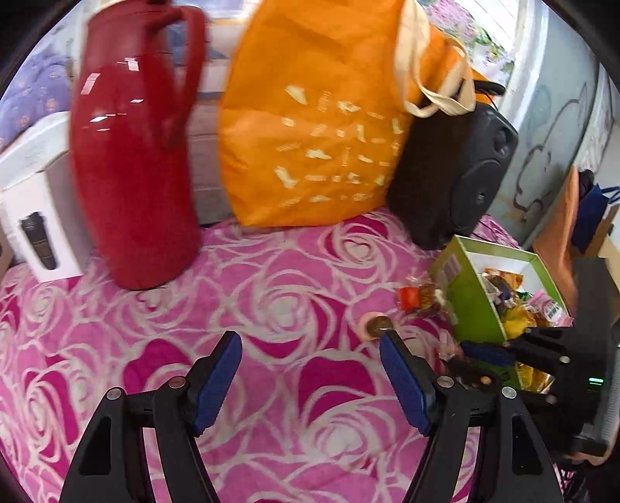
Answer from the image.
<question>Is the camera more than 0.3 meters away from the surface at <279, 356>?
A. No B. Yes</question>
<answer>A. No</answer>
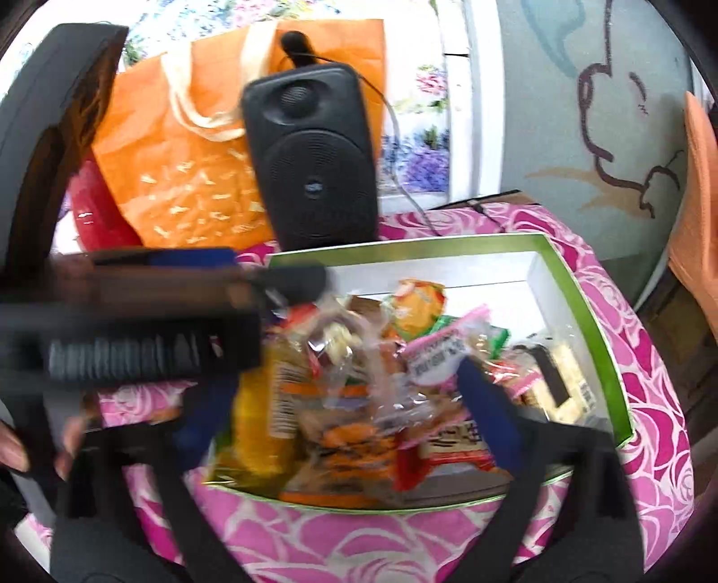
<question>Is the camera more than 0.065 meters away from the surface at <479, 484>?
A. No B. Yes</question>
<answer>B. Yes</answer>
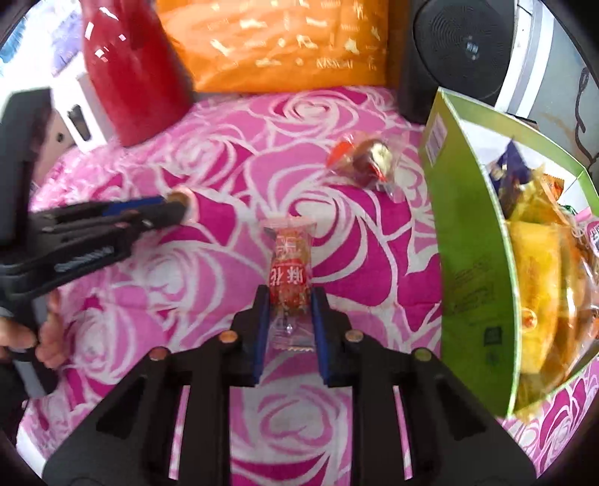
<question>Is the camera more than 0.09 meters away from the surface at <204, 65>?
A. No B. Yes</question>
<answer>B. Yes</answer>
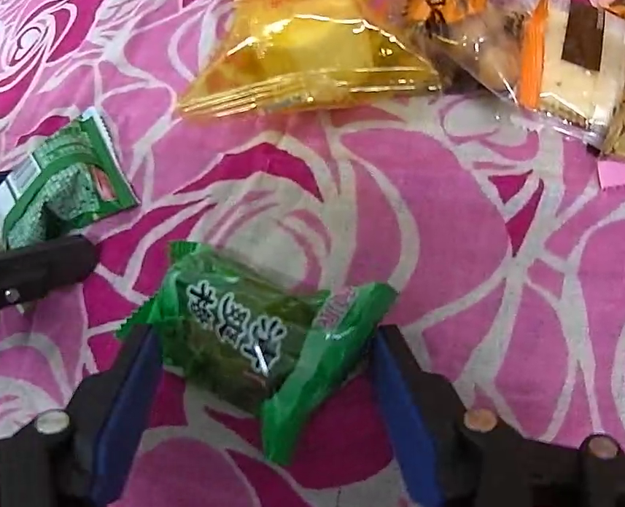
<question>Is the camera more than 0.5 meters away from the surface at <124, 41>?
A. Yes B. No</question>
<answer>B. No</answer>
